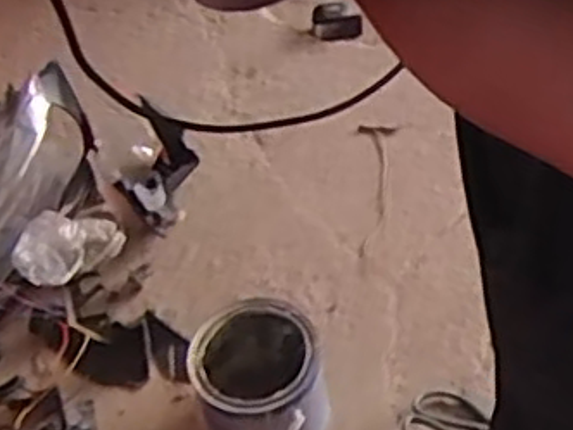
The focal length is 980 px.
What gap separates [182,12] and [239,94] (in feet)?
0.87

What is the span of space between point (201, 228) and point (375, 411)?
15.75 inches

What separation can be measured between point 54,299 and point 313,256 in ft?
1.24

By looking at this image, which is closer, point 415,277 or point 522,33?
point 522,33

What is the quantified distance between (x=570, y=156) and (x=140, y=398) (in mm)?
1030

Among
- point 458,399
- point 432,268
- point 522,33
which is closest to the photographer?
point 522,33

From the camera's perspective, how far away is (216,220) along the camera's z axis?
4.981 feet

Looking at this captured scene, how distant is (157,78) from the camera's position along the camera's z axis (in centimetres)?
173.4

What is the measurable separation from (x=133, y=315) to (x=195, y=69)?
0.55 metres

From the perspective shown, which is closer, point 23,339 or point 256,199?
point 23,339

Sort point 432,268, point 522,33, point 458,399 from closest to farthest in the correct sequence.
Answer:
point 522,33
point 458,399
point 432,268

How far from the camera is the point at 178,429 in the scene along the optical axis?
1287mm

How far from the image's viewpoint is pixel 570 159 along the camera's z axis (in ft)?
1.23

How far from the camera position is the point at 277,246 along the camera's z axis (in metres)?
1.49

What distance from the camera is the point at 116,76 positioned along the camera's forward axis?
172.4cm

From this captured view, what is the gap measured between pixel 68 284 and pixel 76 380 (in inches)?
6.17

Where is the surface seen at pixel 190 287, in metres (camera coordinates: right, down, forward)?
(-0.138, 0.104, 1.433)

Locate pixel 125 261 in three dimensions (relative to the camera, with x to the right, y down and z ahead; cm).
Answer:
(-23.5, 6.7, 144.4)

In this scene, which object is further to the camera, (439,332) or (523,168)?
(439,332)

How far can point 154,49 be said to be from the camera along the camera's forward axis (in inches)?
70.77

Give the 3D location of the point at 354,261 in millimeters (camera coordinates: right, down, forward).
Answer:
(102, 69, 1463)

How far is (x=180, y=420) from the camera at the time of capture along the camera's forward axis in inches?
50.92

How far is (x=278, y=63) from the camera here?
1748 millimetres
